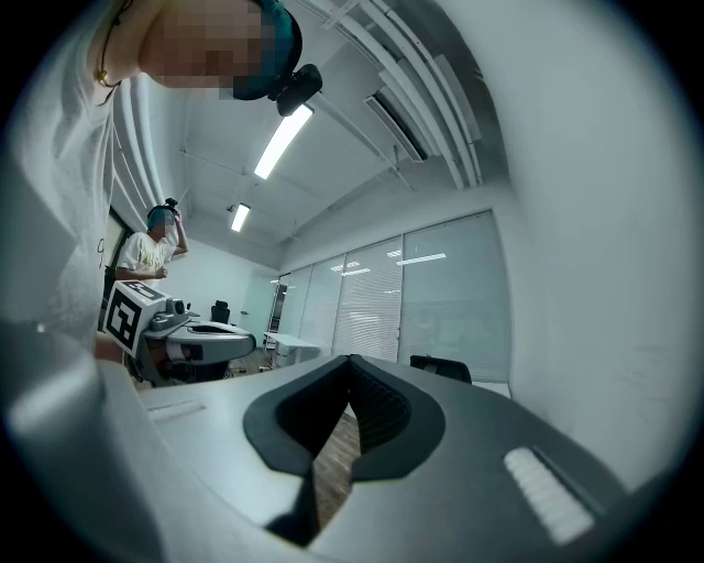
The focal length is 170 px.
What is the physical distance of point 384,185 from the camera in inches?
110.97

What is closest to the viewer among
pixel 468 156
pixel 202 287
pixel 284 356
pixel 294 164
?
pixel 468 156

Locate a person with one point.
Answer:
(151, 250)

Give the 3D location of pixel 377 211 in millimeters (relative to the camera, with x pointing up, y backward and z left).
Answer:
(1167, -2805, -427)

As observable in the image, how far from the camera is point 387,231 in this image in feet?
8.275

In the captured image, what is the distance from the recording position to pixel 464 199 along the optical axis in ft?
5.682

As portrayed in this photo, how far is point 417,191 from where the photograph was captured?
2286 mm

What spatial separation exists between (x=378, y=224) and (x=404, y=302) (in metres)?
1.394

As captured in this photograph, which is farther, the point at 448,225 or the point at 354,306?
the point at 354,306

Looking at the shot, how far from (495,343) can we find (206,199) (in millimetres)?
6067

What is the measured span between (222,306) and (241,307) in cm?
56.7

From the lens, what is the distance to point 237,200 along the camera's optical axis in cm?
333.9

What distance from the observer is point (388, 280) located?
2.301m

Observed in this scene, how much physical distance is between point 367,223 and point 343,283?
1156 millimetres

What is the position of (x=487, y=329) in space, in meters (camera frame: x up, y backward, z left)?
(-0.496, -1.305, -1.287)

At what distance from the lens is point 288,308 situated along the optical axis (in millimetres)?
4332

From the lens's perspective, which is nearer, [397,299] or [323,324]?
[397,299]

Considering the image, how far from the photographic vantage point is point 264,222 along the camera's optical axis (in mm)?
4312
